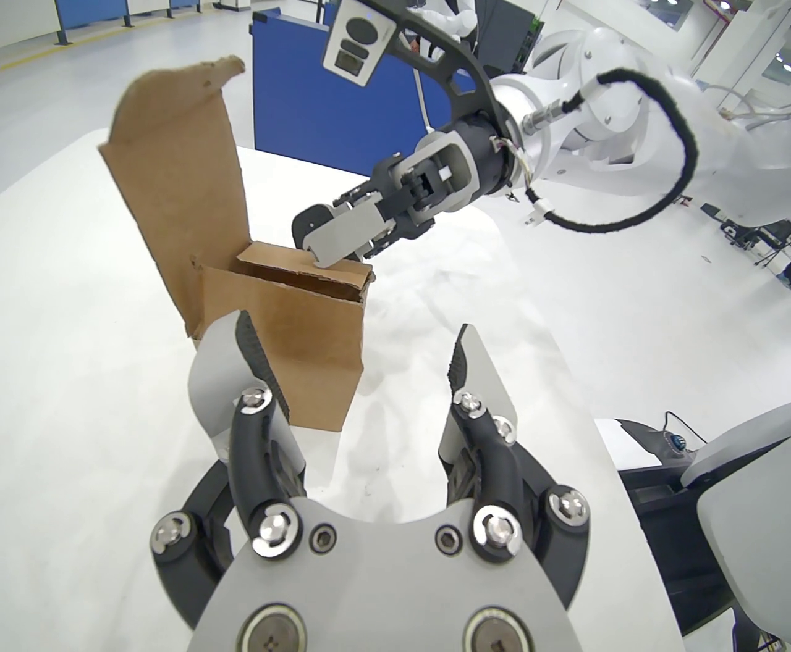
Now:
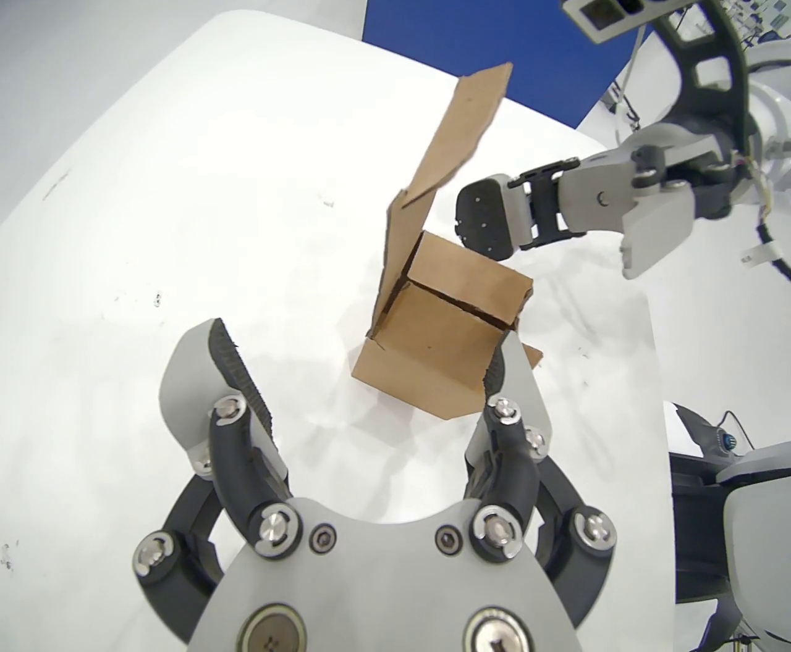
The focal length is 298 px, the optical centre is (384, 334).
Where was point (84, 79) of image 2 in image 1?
out of view
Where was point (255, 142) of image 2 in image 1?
[116, 241]
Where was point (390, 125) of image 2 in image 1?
[270, 210]
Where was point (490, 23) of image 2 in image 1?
[365, 126]
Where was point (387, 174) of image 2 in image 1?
hidden
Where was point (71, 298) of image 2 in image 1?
out of view
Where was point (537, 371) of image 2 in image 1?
hidden
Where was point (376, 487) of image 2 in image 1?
hidden
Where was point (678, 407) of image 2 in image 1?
[621, 422]
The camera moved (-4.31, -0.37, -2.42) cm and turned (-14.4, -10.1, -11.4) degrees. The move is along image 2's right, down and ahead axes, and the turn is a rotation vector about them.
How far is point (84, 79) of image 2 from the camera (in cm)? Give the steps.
Same point in image 1: out of view, so can't triangulate
Estimated depth ≈ 114.0 cm
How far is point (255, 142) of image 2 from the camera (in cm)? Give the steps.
Same point in image 1: (116, 241)
Lens distortion: too large to triangulate
Estimated depth ≈ 27.9 cm
